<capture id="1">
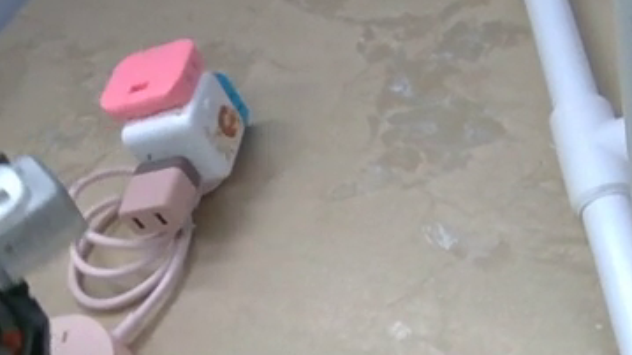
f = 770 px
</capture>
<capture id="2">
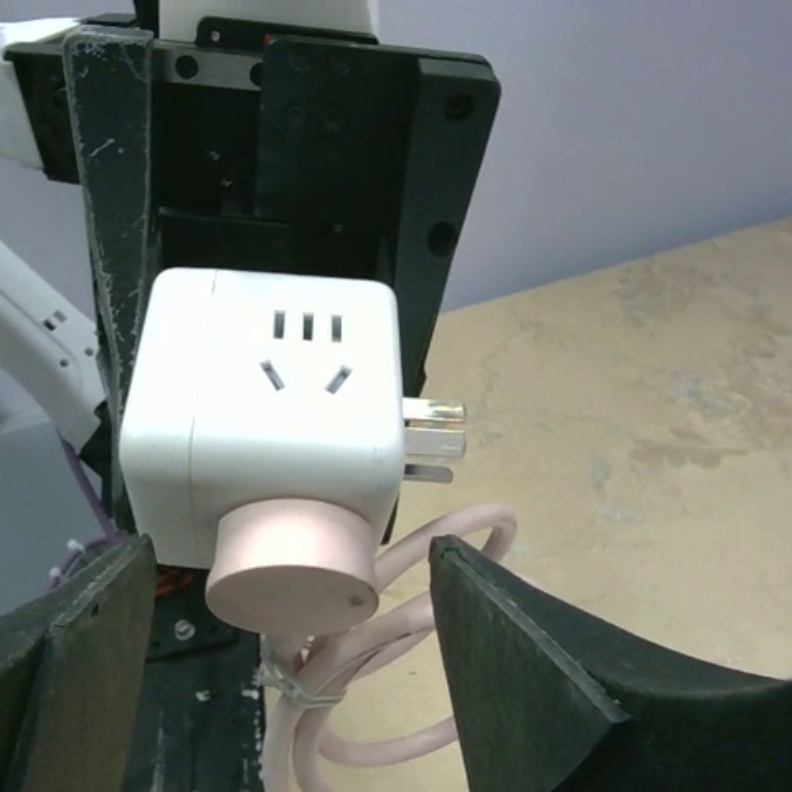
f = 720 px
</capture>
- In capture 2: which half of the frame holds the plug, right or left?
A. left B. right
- A.
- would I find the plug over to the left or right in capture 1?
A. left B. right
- A.
